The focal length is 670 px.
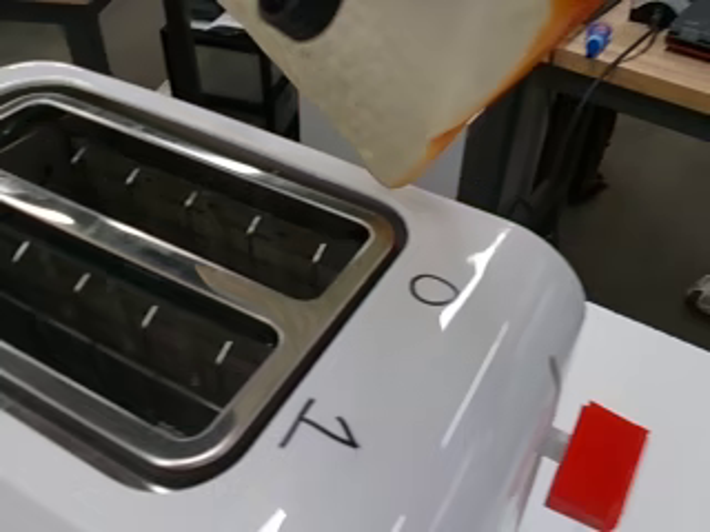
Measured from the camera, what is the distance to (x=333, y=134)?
4.741 ft

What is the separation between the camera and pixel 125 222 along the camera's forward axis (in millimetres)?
247

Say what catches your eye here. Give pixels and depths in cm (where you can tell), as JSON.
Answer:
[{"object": "bread", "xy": [411, 67]}, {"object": "red lever", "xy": [595, 459], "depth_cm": 19.3}]

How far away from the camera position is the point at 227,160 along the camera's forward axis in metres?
0.225

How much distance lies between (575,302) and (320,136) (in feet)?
4.313

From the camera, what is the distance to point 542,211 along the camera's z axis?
172.7 cm

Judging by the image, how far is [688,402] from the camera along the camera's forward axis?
44.5 cm

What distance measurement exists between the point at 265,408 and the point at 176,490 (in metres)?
0.025

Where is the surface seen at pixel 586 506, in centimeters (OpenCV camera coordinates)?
(6.2, 6.5, 18.4)

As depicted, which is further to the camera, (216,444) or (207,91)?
(207,91)

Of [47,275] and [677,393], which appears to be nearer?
[47,275]

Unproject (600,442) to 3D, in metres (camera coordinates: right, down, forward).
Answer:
(0.070, 0.051, 0.197)

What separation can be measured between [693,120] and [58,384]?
3.258 feet

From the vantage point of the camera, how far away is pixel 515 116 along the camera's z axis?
1162mm

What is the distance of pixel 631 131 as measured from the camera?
7.667 ft

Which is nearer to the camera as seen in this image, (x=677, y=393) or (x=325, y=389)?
(x=325, y=389)

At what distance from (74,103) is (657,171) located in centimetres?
221.5

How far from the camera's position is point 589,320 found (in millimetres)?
497
